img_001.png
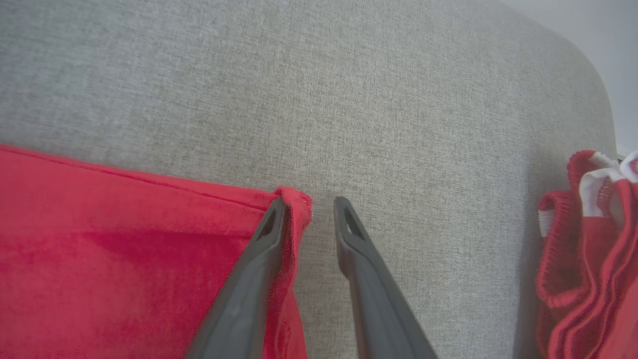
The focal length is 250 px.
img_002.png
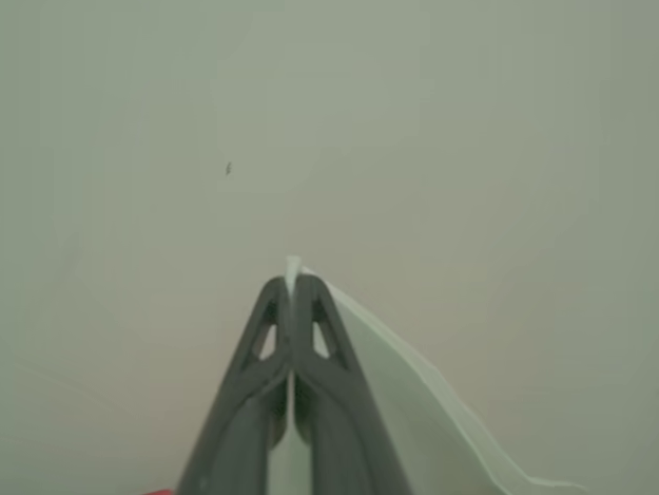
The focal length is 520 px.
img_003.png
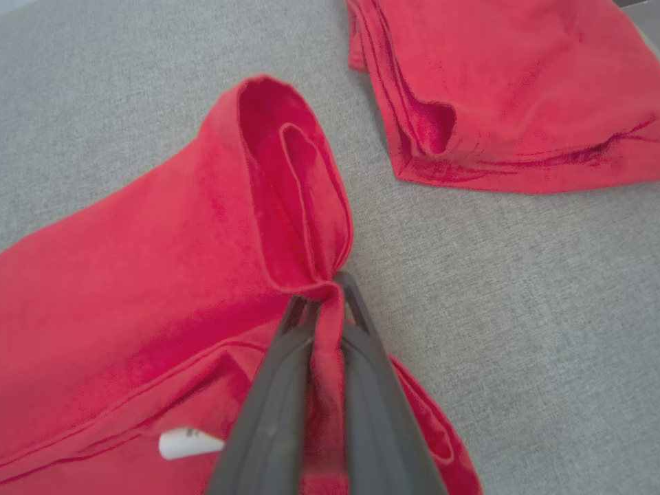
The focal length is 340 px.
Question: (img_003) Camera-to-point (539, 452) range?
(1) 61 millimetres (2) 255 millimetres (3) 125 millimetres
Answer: 3

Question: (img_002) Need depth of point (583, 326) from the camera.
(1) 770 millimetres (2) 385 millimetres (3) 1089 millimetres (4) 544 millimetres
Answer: 4

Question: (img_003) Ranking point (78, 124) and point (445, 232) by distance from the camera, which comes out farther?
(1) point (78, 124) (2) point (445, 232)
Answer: 1

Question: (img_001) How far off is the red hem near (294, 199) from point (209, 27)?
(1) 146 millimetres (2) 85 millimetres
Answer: 2

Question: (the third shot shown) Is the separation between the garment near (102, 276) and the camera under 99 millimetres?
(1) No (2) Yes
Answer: 1

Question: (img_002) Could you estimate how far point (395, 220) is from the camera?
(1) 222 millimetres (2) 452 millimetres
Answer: 2

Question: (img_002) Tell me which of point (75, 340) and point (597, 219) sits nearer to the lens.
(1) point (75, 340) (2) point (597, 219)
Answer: 1

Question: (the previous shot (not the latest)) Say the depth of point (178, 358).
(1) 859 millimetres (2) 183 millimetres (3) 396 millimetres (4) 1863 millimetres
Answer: 3

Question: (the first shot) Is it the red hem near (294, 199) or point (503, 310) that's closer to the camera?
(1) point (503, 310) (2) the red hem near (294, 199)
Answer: 2

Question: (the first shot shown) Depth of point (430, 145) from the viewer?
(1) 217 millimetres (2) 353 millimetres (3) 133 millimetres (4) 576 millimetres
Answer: 3

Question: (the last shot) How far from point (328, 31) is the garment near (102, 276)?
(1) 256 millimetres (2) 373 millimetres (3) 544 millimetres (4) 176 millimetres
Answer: 4

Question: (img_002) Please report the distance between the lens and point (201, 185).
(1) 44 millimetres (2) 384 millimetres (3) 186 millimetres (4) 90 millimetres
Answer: 2

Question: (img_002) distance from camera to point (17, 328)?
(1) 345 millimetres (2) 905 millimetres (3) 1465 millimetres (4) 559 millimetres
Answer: 1

